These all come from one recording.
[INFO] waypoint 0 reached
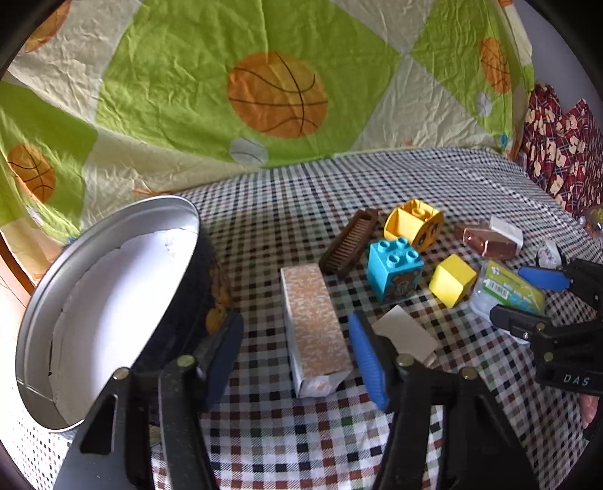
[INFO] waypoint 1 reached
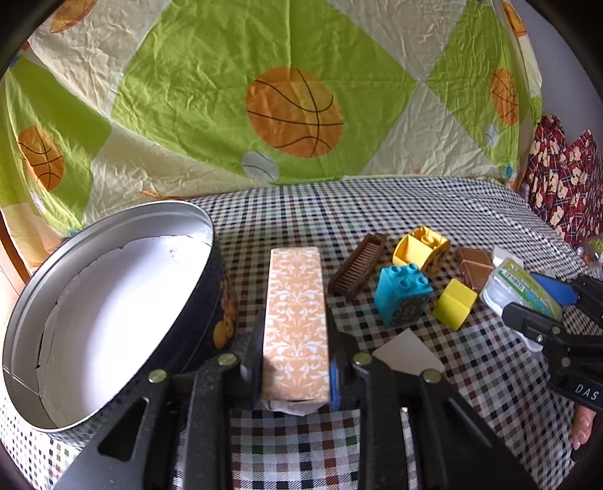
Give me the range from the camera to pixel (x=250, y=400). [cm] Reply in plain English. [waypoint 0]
Depth: 12.6 cm.
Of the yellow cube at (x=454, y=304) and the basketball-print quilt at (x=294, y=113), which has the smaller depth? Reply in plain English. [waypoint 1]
The closer one is the yellow cube.
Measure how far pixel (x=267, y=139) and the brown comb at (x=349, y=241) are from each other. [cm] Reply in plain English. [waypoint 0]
24.8 cm or so.
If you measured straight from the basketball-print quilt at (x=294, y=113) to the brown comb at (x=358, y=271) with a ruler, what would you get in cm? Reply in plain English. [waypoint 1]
26.5 cm or so.
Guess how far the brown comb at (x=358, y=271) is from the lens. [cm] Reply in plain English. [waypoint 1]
Estimated at 20.2 cm.
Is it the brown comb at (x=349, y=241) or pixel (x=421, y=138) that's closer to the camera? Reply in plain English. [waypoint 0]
The brown comb at (x=349, y=241) is nearer the lens.
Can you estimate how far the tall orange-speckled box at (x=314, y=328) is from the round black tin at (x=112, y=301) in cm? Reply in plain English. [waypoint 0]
It comes to 22.9 cm.
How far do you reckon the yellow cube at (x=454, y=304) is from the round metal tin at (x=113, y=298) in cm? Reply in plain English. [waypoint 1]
That's roughly 32.7 cm.
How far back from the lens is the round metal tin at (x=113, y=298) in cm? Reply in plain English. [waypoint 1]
Around 19.3 cm.
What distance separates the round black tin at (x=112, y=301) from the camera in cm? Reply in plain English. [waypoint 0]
That's 19.7 cm.
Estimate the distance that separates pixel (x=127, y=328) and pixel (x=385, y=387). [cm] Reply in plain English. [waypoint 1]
Best guess: 21.2 cm.
